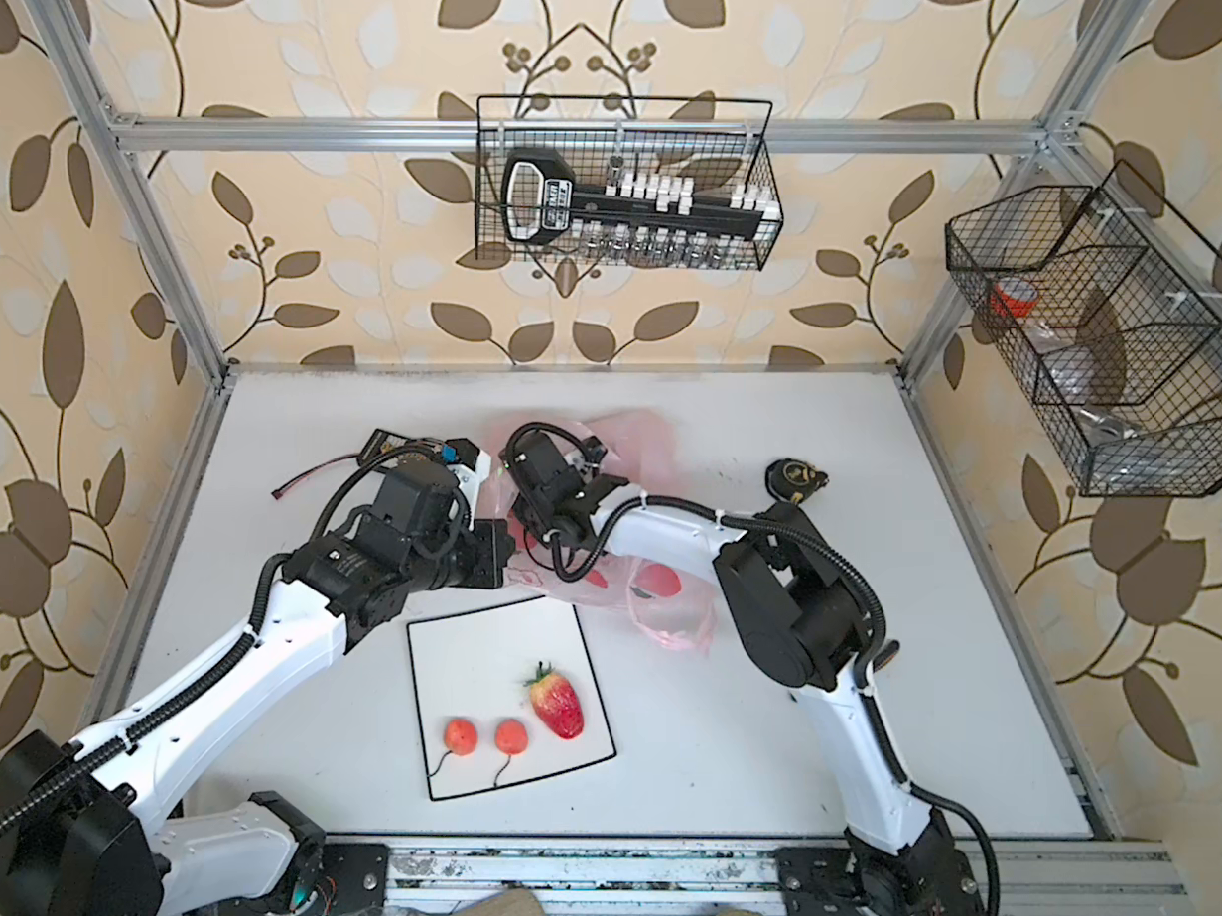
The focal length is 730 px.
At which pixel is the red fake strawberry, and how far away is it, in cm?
(558, 706), 82.8 cm
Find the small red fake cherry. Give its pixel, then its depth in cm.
(511, 735), 81.5 cm
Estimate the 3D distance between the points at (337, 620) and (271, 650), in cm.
5.0
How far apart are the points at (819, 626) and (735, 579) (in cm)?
8.7
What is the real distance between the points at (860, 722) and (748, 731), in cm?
27.0
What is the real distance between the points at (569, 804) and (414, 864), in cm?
17.6
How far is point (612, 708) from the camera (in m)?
0.870
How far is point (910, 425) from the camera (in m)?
1.154
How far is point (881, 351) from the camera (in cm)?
124.2
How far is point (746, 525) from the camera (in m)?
0.617
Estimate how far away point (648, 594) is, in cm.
88.8
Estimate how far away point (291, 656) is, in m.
0.503
